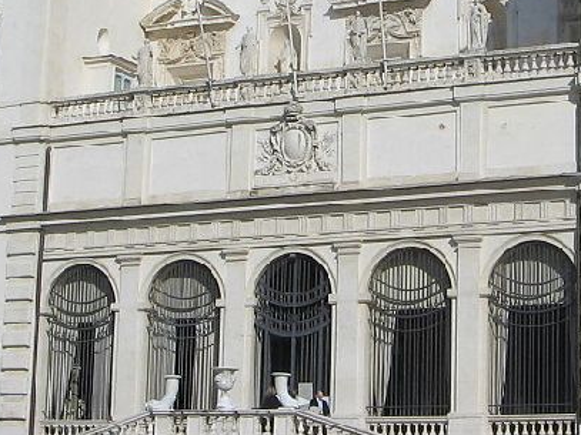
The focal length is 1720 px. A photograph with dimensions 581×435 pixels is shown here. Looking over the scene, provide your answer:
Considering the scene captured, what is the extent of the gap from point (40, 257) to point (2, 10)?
6840 mm

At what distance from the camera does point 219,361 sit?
40.9 m

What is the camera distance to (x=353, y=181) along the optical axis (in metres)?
40.0

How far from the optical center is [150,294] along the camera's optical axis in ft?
139

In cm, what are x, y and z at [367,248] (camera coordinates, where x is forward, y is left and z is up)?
(3961, -177, -72)

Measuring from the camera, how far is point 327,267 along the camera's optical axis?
4009 cm

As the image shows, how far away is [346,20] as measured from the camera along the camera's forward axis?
45.6 metres

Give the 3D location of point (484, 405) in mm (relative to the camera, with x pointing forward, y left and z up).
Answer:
(37329, -4215, -4095)

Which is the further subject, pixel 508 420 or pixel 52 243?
pixel 52 243

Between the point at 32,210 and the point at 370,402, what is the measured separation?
1052 centimetres

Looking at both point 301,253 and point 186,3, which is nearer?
point 301,253

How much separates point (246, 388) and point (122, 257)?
4.96m

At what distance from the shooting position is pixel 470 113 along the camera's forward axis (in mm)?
38757

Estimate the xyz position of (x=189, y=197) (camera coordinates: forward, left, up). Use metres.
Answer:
(42.15, 2.46, 0.49)

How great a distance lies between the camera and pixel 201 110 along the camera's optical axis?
42.5m

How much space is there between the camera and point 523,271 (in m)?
37.8

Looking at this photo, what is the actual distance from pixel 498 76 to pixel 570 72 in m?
1.69

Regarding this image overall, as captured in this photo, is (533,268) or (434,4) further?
(434,4)

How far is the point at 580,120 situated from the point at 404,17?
865 cm

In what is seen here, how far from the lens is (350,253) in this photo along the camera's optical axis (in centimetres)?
3976

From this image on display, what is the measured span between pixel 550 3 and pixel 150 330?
42.0 ft
